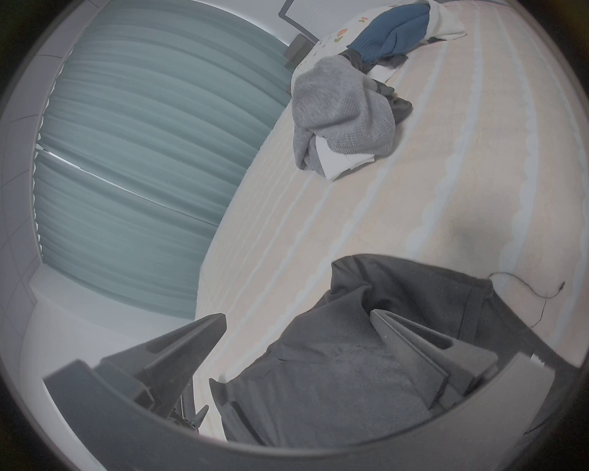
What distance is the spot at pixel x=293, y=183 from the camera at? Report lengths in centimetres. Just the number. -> 34.9
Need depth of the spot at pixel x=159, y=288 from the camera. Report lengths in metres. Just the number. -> 1.472
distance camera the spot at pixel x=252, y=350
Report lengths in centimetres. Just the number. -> 25.6
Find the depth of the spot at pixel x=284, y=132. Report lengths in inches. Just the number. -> 23.7
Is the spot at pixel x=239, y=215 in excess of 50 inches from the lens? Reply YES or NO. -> NO
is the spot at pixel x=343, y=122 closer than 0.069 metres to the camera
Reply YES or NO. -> NO
